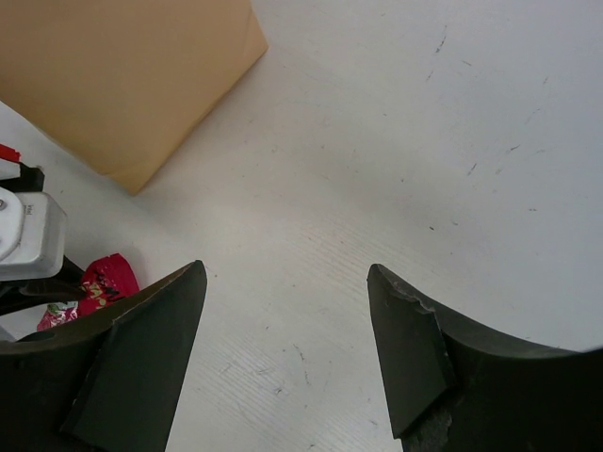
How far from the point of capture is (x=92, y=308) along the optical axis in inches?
12.37

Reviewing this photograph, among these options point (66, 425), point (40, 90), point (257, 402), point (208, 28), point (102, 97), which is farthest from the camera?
point (257, 402)

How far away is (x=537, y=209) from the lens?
330 millimetres

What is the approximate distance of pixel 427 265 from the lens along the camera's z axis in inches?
12.91

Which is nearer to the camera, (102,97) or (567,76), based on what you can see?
(102,97)

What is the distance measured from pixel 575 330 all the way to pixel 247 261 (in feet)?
0.946

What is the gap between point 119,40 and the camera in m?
0.230

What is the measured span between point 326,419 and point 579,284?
24.6 cm

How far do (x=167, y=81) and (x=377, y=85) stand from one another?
19.9 centimetres

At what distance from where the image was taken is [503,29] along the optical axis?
367mm

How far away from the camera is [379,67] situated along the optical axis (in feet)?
1.215

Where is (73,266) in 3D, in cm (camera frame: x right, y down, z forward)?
(-19.6, 3.0, 31.4)

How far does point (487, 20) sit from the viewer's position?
1.217 ft

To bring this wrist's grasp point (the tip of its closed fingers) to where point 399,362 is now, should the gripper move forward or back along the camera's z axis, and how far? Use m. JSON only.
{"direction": "back", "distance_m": 0.045}

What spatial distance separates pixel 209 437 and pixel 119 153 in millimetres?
251

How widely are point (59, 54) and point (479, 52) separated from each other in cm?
36.1

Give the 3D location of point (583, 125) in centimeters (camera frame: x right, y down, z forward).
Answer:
(26.4, -9.9, 34.2)

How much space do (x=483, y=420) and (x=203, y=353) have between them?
0.302m

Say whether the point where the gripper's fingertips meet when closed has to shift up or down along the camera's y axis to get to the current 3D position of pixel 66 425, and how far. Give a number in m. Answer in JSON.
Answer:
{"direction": "down", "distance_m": 0.018}

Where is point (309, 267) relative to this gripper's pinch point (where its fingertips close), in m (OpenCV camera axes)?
(0.013, 0.016, 0.186)

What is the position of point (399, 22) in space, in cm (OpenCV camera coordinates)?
(10.1, -21.7, 37.9)

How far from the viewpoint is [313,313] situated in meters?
0.327

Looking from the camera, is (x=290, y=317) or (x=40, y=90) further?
(x=290, y=317)

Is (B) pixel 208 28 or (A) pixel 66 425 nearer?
(A) pixel 66 425

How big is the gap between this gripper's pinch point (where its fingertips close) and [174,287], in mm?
47

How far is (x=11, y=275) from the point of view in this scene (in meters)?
0.192

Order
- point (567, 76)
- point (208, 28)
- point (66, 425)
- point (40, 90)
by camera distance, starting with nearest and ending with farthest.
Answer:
point (66, 425)
point (40, 90)
point (208, 28)
point (567, 76)
